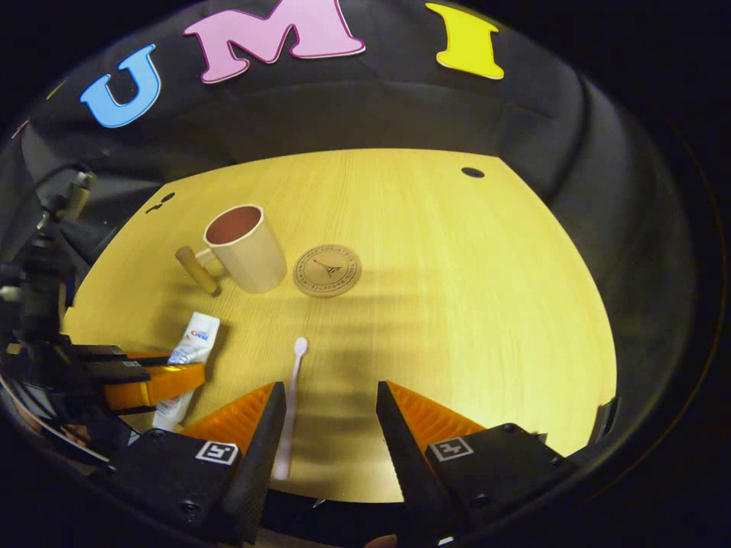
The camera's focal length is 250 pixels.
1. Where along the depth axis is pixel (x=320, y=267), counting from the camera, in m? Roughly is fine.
Around 0.32 m.
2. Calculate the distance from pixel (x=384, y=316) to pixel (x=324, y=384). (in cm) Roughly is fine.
Straight line: 11 cm.
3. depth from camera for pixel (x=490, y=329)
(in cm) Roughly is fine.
25 cm from the camera.
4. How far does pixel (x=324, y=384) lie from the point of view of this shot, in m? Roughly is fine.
It's about 0.22 m away.
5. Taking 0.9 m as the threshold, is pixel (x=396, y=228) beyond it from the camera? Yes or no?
no
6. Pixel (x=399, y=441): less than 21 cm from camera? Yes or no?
yes
